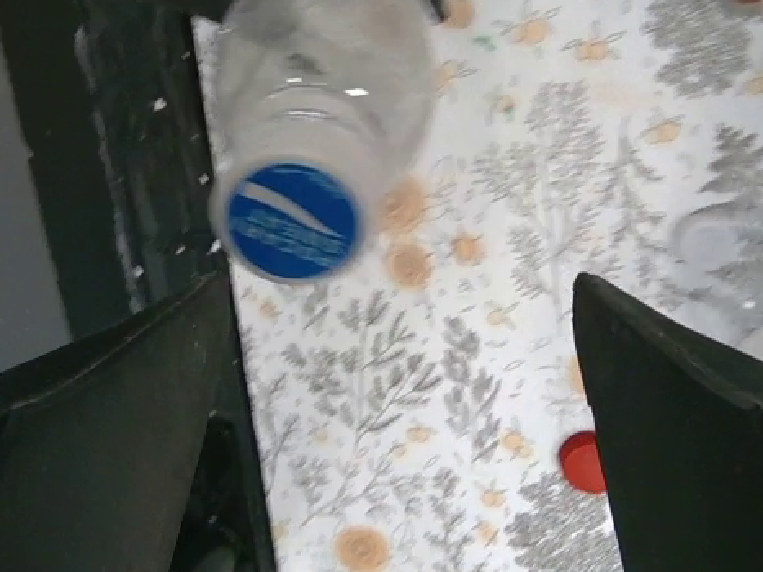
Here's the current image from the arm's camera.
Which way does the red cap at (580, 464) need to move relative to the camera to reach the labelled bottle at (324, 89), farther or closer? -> closer
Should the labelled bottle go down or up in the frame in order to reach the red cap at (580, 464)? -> down
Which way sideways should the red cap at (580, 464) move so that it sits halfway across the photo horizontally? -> left
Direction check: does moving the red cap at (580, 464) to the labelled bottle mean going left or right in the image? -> left
